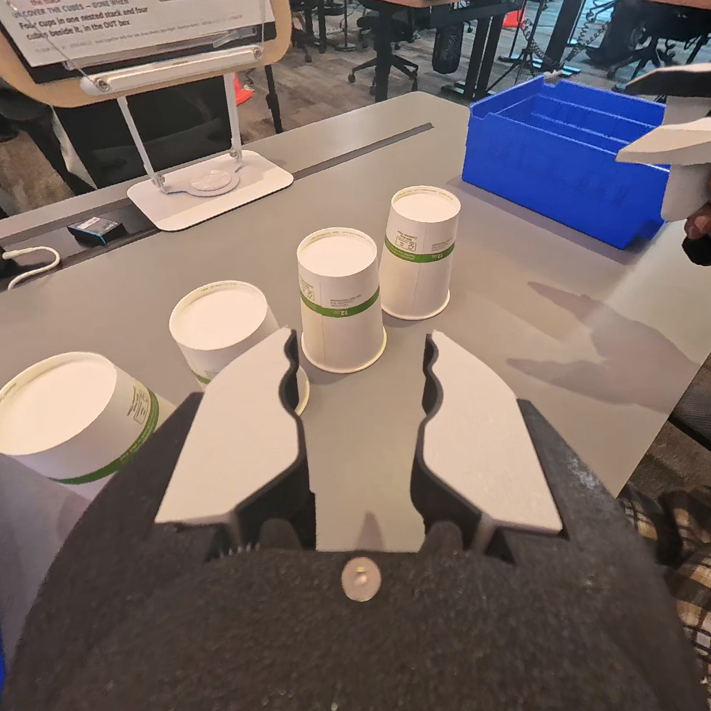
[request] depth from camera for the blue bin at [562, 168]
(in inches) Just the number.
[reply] 16.2
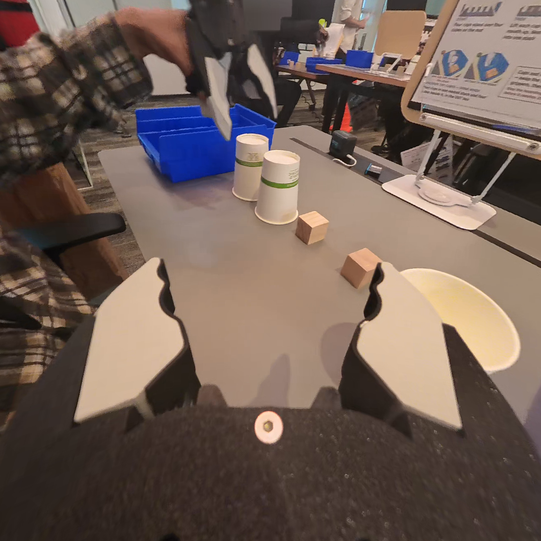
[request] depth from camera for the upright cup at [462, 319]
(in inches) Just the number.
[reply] 6.7
